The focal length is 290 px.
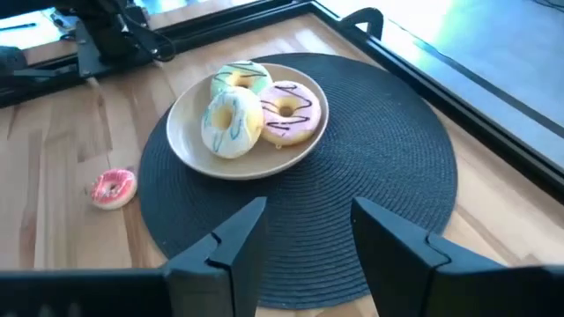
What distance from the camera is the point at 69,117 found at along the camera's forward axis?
416mm

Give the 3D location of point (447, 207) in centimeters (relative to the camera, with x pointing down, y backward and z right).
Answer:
(4.8, -28.7, 16.2)

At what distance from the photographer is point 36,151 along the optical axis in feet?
1.239

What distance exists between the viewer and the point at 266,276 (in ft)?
0.841

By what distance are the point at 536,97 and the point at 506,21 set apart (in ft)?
2.891

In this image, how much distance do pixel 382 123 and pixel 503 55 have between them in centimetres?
210.9

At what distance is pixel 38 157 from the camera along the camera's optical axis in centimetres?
37.1

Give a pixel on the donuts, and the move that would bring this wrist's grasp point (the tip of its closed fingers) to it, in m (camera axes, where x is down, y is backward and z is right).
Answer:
(251, 106), offset (-0.077, -0.204, -0.049)

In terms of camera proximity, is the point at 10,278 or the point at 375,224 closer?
the point at 10,278

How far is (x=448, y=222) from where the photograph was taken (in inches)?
10.91

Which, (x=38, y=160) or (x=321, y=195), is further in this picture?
(x=38, y=160)

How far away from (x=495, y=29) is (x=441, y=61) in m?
0.623

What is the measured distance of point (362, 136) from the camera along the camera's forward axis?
35.6 centimetres

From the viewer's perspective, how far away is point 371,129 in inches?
14.30

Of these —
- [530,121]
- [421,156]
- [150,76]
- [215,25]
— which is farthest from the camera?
[530,121]

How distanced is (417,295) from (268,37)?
530 mm

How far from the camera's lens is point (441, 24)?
2.158 m

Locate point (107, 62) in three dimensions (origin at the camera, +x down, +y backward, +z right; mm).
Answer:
(-158, -457, -289)
